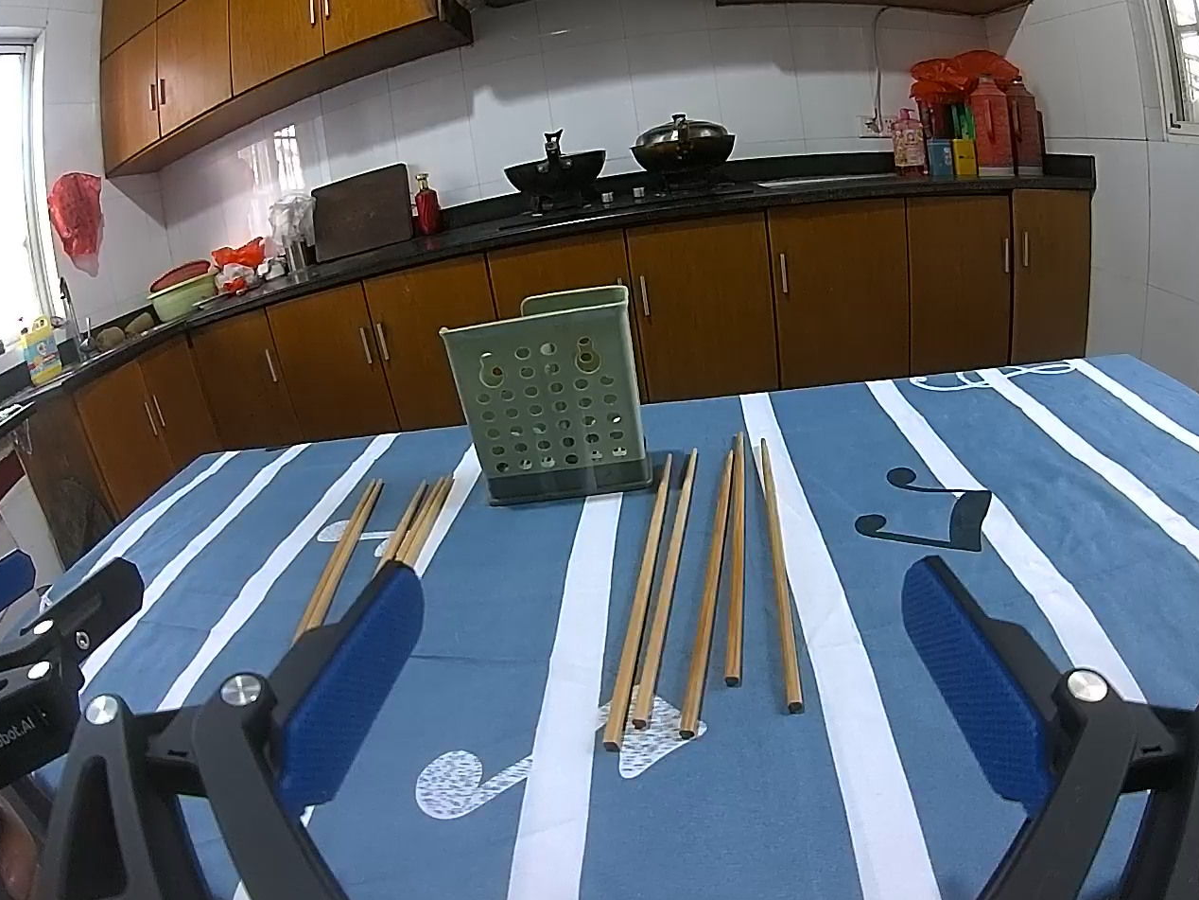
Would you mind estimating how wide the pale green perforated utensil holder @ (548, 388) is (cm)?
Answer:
Probably around 13.0 centimetres.
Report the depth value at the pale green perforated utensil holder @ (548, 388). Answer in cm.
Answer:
The depth is 40.6 centimetres.
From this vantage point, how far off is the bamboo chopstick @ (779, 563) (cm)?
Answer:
Its depth is about 33.0 centimetres.
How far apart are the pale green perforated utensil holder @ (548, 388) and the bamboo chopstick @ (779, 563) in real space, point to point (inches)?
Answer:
They're about 7.8 inches apart.
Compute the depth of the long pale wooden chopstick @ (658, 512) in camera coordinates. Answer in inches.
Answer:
Close to 15.6 inches.
